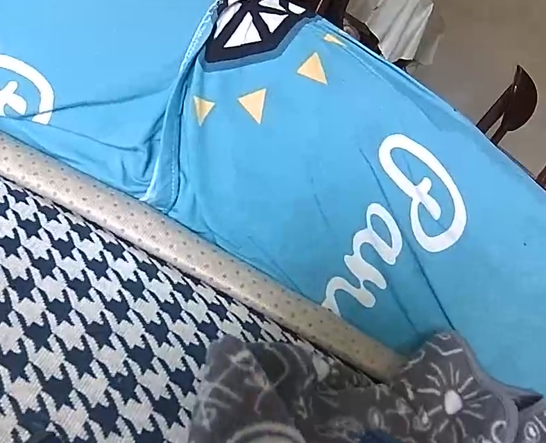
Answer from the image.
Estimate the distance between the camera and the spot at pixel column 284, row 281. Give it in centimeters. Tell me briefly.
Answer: Its depth is about 35.9 centimeters.
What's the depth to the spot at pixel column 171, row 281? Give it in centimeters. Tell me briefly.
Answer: Depth: 31.4 centimeters.
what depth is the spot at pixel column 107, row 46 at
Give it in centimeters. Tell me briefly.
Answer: It's about 32.9 centimeters away.
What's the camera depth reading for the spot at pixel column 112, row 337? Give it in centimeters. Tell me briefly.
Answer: Estimated at 25.5 centimeters.
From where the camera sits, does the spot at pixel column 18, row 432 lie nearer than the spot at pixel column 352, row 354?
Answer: Yes.
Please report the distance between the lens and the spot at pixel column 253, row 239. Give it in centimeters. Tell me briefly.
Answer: Maybe 35.3 centimeters.
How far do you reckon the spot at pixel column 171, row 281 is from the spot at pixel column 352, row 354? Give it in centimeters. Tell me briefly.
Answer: Somewhere around 13.1 centimeters.
